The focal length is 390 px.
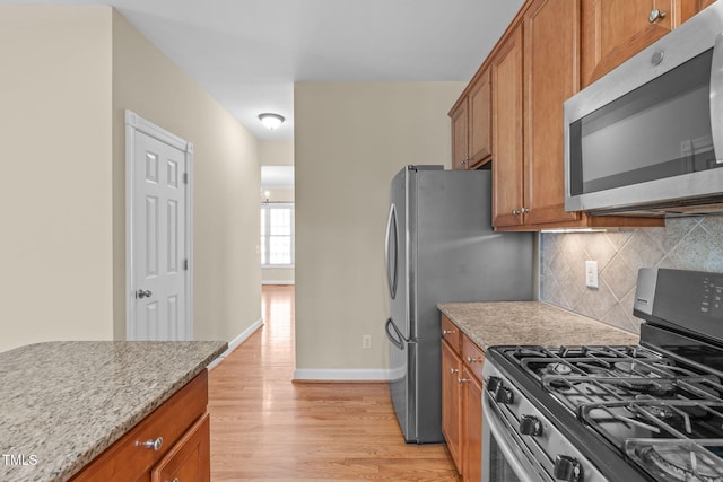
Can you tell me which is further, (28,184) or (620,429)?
(28,184)

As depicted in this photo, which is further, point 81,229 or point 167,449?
point 81,229

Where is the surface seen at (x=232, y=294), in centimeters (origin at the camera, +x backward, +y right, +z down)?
(-439, -145, 60)

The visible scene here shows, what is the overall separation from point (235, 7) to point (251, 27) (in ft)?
0.74

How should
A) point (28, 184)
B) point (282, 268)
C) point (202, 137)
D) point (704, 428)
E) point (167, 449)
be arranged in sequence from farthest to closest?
point (282, 268) → point (202, 137) → point (28, 184) → point (167, 449) → point (704, 428)

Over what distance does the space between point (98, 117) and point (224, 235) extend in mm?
1972

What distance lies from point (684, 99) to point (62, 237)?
2.94 metres

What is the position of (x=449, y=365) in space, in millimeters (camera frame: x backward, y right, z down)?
(-2102, 469, 666)

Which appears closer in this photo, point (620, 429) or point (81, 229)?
point (620, 429)

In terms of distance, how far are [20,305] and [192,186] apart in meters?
1.48

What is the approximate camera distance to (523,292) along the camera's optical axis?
2.34 meters

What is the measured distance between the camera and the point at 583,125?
1262 mm

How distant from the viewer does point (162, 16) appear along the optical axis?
2479 millimetres

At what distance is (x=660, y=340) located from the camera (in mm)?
1287

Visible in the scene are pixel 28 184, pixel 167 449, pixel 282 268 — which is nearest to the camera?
pixel 167 449

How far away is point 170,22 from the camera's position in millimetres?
2543

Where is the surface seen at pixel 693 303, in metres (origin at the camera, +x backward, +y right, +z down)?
(-1.18, 1.00, 0.19)

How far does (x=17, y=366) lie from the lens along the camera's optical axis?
3.82 ft

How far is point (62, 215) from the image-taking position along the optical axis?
2359 mm

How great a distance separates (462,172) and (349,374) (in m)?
2.08

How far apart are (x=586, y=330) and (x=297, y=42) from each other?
255 cm

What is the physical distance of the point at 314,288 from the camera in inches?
137

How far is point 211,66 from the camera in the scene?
3197 millimetres
